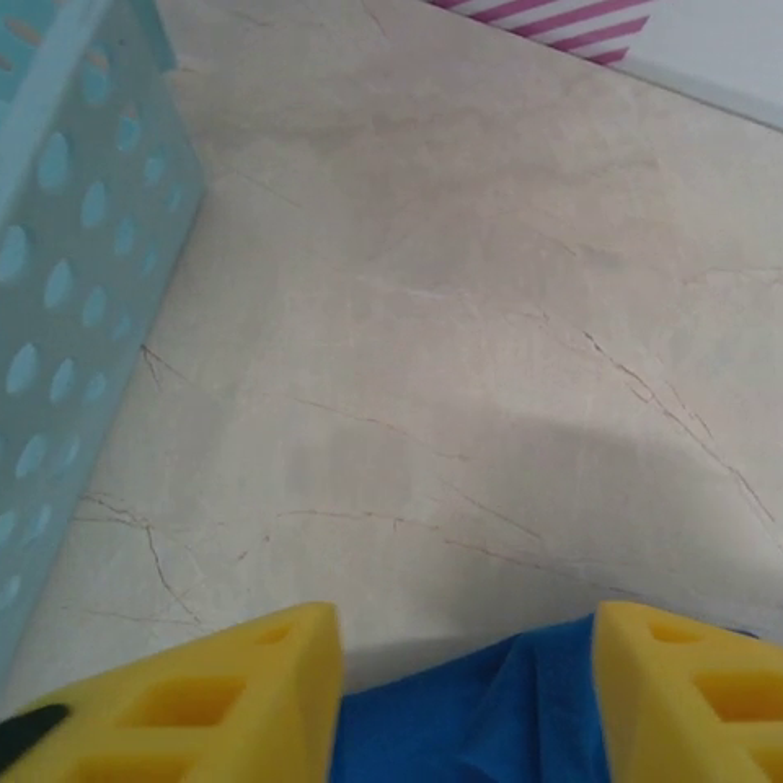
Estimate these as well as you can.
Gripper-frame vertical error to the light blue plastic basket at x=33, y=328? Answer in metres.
Up by 0.038 metres.
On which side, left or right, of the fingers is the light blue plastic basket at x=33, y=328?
Left.
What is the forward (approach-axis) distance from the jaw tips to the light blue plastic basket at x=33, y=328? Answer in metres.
0.026 metres.
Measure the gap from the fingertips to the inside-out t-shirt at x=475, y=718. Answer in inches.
2.5 inches.
